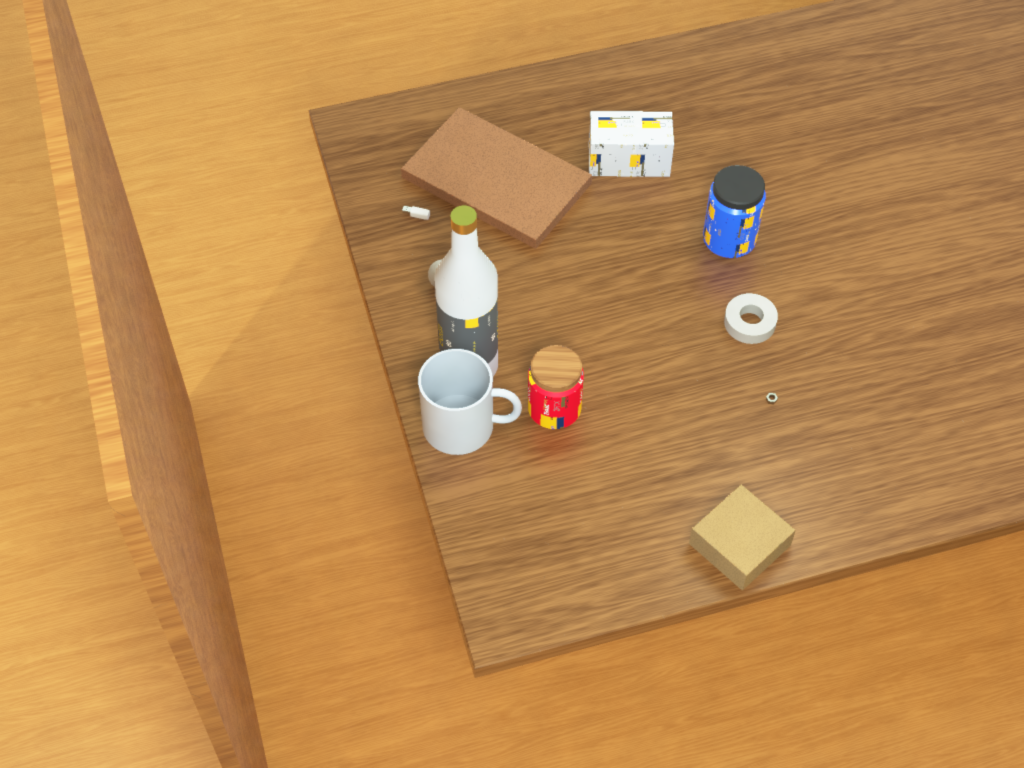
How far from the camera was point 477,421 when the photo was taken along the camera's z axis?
77.08 inches

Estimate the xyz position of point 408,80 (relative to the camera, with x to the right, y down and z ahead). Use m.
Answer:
(-0.215, -0.630, 3.309)

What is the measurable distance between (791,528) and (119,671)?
1219 mm

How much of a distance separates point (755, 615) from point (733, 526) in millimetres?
777

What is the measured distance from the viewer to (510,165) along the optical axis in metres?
2.244

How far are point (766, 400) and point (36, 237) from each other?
5.390 ft

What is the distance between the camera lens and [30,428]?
111.76 inches

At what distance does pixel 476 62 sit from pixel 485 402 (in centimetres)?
156.1

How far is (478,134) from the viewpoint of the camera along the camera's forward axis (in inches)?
89.63

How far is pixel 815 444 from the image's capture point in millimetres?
2016

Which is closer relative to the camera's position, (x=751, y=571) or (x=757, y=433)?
(x=751, y=571)

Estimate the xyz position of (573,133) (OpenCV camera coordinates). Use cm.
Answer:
(8.9, -36.2, 230.6)

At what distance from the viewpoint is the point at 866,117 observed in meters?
2.324

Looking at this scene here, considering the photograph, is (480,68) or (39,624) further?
(480,68)

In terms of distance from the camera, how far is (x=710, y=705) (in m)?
2.552

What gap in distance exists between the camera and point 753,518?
1.911 m

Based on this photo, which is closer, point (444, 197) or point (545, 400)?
point (545, 400)
